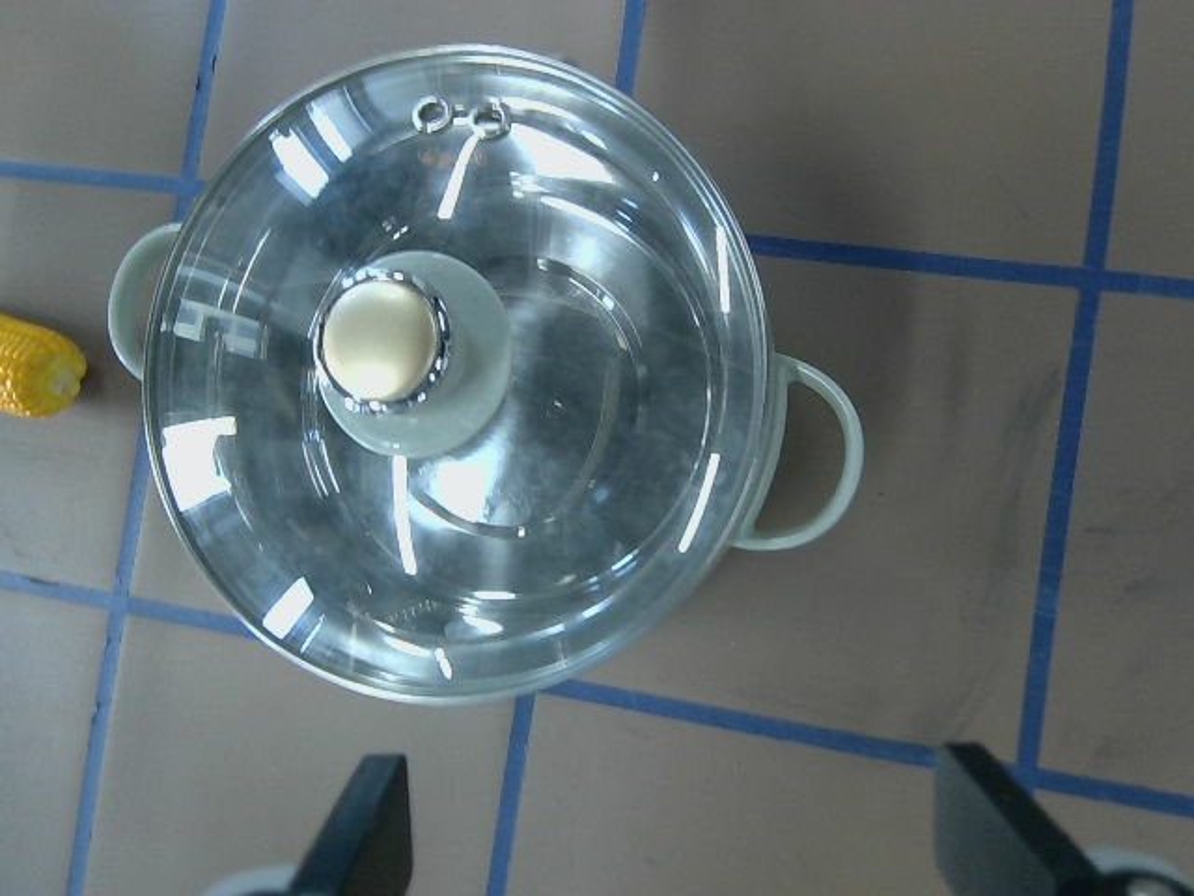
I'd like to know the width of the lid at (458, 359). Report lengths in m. Approx. 0.237 metres
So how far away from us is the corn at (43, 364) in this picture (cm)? Approx. 45.9 centimetres
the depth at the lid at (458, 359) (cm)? Approx. 26.6 centimetres
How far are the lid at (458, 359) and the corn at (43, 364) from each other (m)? Approx. 0.321 metres
